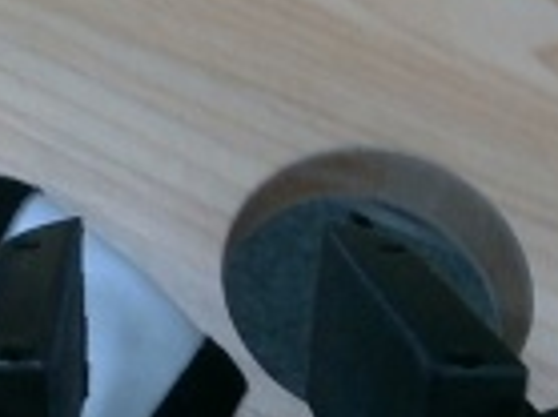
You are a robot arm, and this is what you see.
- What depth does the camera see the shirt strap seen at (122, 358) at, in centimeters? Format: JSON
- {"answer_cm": 11.5}
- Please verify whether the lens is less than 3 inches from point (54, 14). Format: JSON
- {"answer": false}
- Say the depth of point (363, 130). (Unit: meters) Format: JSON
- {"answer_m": 0.164}
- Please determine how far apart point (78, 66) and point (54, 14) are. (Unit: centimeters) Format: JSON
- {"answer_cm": 1.4}
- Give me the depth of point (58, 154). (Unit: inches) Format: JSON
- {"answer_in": 6.0}
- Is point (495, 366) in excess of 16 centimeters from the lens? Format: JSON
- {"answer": false}
